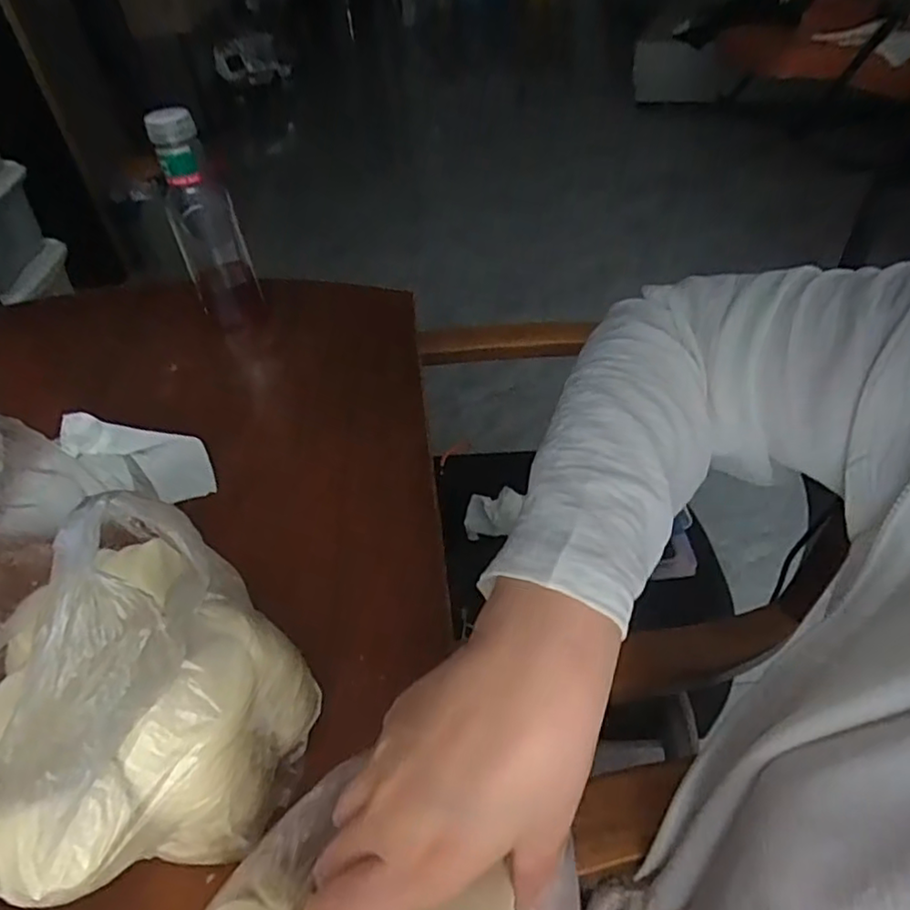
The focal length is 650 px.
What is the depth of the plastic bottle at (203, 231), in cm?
62.7
